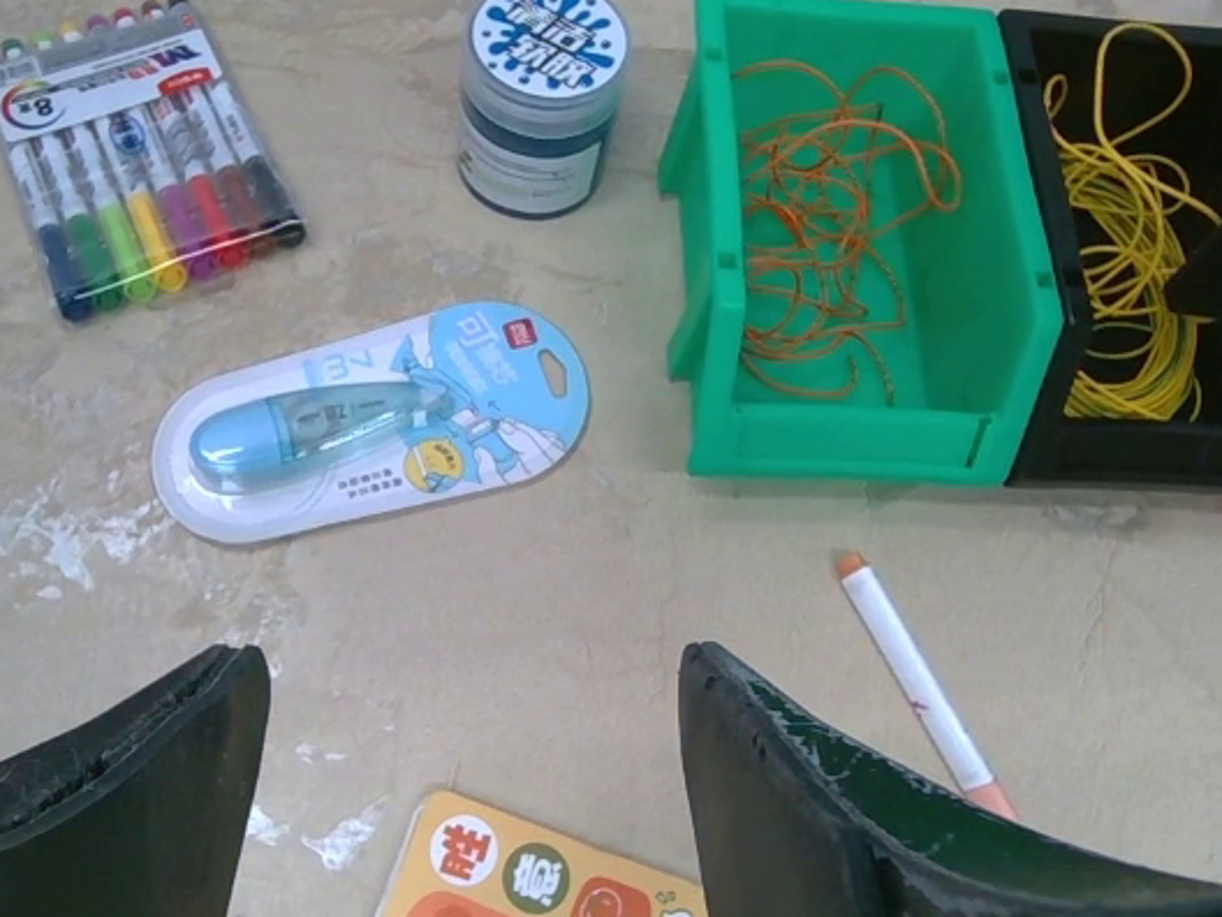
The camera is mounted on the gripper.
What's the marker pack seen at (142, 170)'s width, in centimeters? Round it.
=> 10 centimeters or so.
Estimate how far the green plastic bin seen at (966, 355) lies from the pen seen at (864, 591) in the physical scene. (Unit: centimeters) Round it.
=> About 10 centimeters, straight-line.
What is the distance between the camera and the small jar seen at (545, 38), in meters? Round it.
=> It's roughly 0.37 meters from the lens.
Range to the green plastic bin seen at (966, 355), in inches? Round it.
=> The camera is 15 inches from the green plastic bin seen at (966, 355).
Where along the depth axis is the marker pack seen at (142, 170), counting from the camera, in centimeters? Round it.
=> About 40 centimeters.
